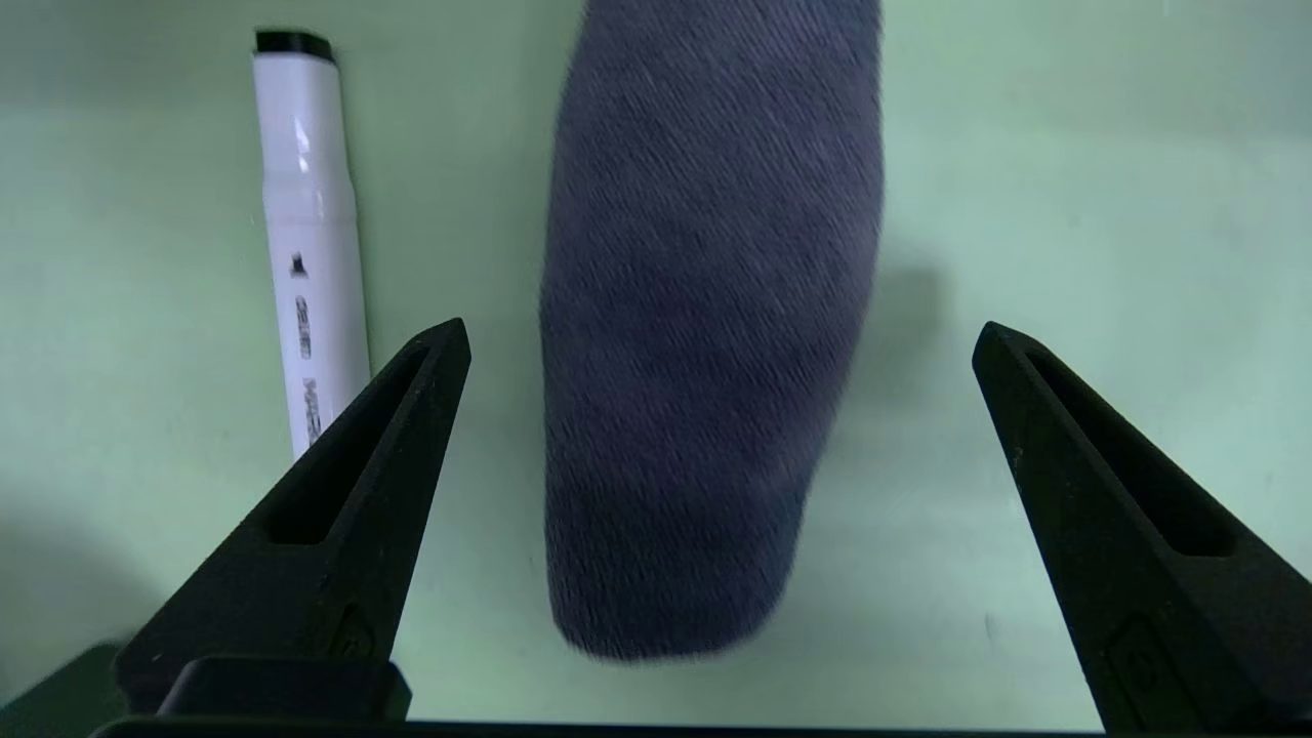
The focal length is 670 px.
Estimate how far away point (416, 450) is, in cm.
9.5
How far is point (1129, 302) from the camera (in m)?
0.141
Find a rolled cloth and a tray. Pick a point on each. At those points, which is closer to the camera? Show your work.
Rolled cloth: at (707, 327), depth ≈ 10.5 cm
Tray: at (1077, 153), depth ≈ 13.5 cm
Depths: 10.5 < 13.5
Closer: rolled cloth
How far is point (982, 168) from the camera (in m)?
0.137
